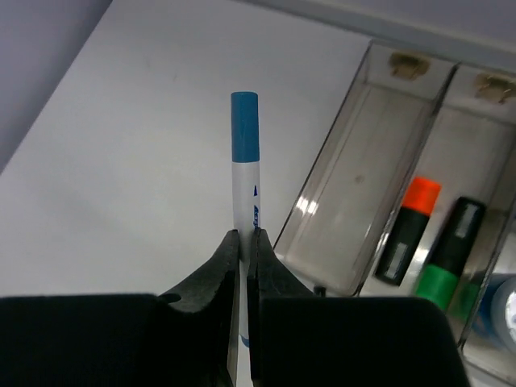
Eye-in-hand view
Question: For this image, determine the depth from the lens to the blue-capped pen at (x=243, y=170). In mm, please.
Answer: 142 millimetres

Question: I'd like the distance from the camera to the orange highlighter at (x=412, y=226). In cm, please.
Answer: 29.4 centimetres

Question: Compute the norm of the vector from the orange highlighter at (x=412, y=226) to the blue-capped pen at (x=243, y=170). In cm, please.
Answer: 21.7 centimetres

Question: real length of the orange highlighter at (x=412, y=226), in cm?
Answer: 10.6 centimetres

